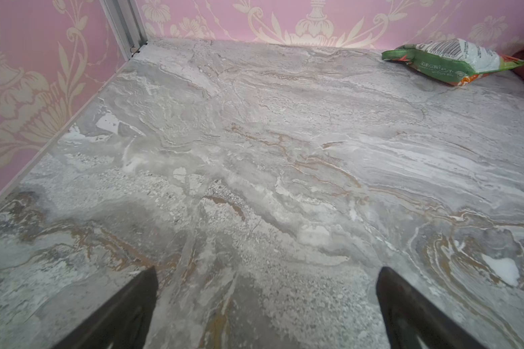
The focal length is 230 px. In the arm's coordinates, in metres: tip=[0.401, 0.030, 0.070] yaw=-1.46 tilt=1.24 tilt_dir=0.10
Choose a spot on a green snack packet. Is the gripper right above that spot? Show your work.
Green snack packet: at (453, 60)
Spot straight below the gripper: (261, 313)
Error right in the picture ≈ 0.226 m
Error up in the picture ≈ 0.229 m
Picture right, in the arm's axes = (cos(yaw), sin(yaw)) = (cos(-1.46), sin(-1.46)) = (0.111, -0.994)
Picture up, in the arm's axes = (-sin(yaw), cos(yaw)) = (0.994, 0.111)
Move = error right × picture right + error up × picture up = 0.226 × (0.111, -0.994) + 0.229 × (0.994, 0.111) = (0.253, -0.199) m
New position = tip + move = (0.401, 0.030) + (0.253, -0.199) = (0.654, -0.169) m
Length of the move = √(0.253² + (-0.199)²) = 0.322 m
Lined up (within 0.02 m)? 0.322 ≥ 0.02, so no
